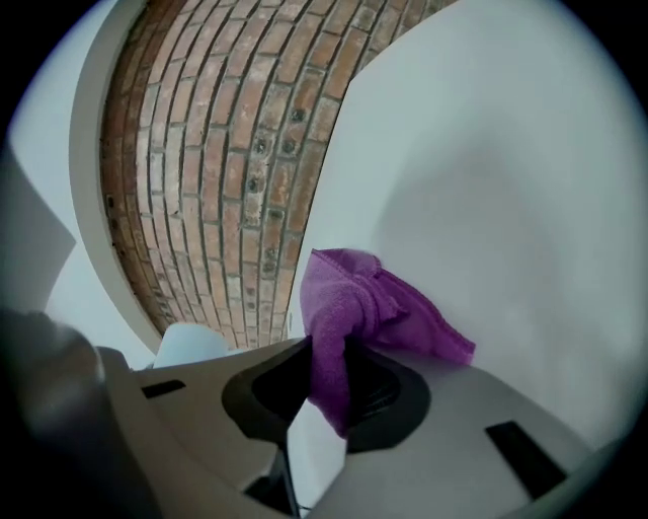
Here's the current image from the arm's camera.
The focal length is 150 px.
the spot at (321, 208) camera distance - 0.313 m
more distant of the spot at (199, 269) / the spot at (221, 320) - the spot at (221, 320)
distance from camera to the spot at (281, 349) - 0.073 m
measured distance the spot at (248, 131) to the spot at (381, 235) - 0.373 m
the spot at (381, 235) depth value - 0.136 m
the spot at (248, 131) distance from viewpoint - 0.258 m
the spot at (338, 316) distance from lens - 0.093 m
